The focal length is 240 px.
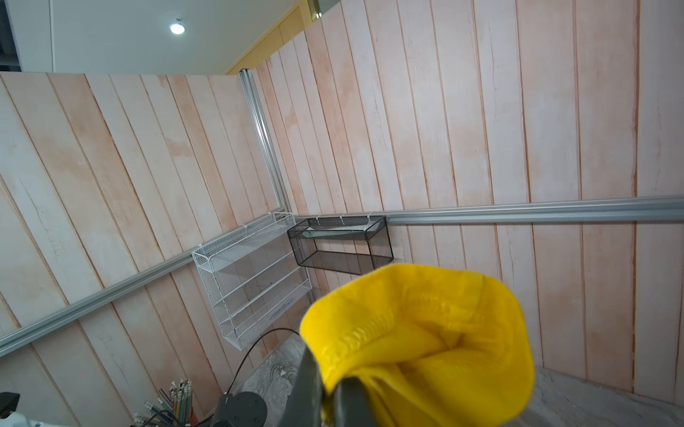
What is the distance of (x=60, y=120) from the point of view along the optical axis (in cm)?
56.9

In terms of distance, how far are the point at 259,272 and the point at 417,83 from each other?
73.0cm

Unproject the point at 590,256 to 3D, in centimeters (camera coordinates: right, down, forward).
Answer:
(52.9, 8.8, 47.8)

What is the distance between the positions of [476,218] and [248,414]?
583 millimetres

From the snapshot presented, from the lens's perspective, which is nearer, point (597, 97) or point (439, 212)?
point (597, 97)

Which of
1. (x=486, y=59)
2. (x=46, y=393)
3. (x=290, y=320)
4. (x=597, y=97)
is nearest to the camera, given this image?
(x=597, y=97)

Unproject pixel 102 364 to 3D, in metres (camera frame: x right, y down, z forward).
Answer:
(-0.557, 0.365, 0.598)

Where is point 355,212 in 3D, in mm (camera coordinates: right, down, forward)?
(100, 10, 815)

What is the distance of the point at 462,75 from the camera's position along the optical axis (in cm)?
51.9

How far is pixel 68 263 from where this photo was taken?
1.858 feet

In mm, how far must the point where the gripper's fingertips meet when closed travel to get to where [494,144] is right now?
595

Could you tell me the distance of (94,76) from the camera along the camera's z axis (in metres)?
0.618

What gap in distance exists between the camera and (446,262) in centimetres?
67.0

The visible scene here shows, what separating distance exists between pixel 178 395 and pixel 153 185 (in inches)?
20.46

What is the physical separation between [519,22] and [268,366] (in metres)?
1.059

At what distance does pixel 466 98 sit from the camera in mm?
527

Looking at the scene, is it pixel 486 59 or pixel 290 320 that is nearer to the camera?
pixel 486 59

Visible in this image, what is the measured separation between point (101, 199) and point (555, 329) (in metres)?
1.142

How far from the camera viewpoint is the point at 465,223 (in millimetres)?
607

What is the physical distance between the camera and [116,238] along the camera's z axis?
2.070ft

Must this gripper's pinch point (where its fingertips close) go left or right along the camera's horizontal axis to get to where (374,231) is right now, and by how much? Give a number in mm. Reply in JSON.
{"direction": "right", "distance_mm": 137}

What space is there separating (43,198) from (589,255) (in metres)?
1.176

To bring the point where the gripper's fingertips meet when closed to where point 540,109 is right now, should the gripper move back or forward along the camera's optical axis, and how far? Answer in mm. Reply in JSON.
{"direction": "forward", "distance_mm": 366}

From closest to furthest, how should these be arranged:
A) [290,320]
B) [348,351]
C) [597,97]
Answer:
[348,351]
[597,97]
[290,320]

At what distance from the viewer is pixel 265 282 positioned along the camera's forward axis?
877 mm

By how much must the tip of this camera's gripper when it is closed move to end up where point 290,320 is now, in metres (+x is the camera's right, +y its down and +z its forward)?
(-0.149, 0.386, 0.910)

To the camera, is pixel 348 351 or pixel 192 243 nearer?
pixel 348 351
